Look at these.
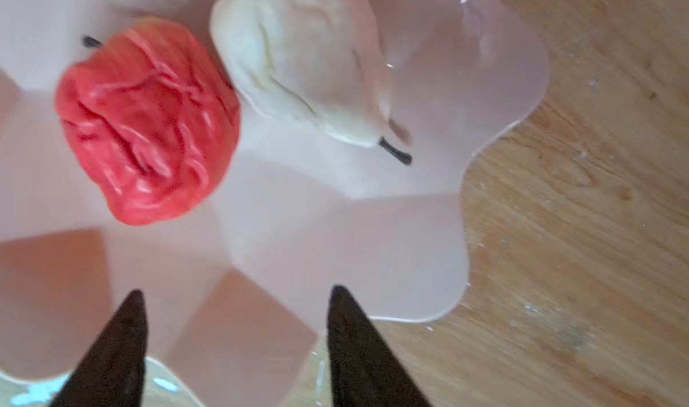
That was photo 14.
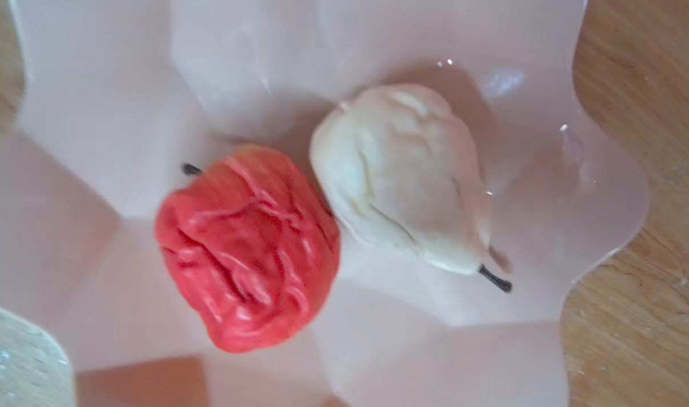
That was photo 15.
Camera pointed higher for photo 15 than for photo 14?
yes
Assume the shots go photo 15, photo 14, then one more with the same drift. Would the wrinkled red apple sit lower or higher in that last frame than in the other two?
higher
